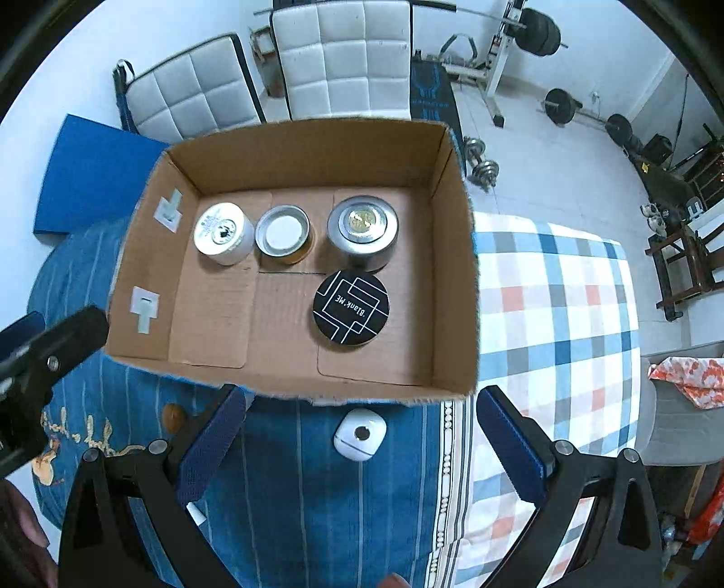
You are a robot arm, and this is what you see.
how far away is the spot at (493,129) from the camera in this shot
~127.1 cm
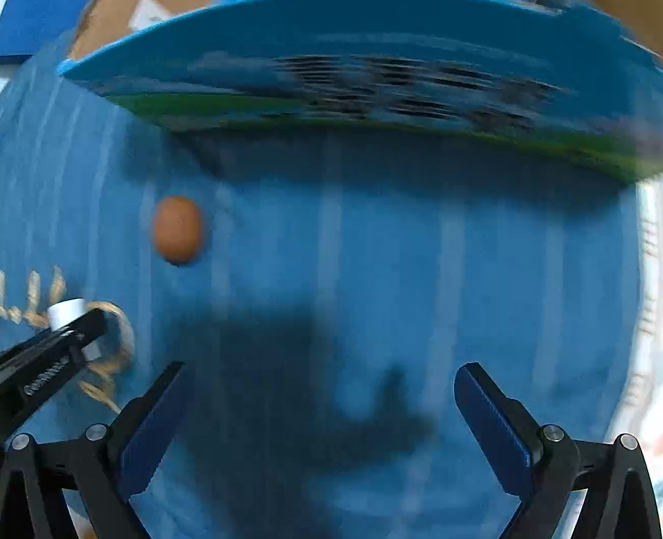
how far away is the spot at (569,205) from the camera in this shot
~14.8 cm
